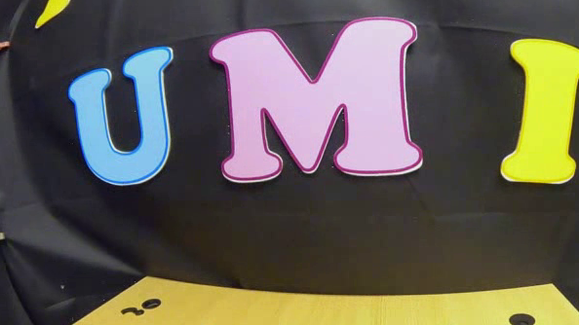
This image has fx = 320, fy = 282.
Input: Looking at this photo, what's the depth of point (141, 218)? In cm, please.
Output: ~68.4 centimeters
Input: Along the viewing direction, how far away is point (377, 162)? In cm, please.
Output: ~52.3 centimeters
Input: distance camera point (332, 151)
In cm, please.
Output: ~53.6 centimeters
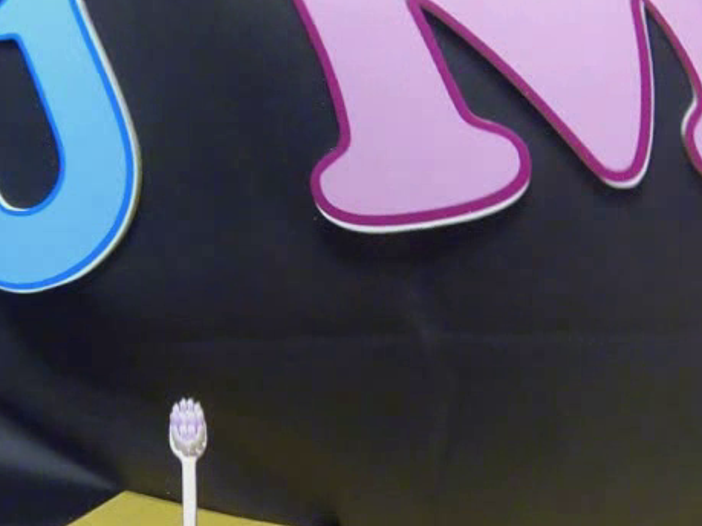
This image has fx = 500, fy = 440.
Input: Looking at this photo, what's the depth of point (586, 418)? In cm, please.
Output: ~28.1 centimeters
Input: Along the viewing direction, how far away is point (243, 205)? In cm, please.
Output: ~30.8 centimeters
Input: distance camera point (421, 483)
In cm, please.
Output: ~33.7 centimeters
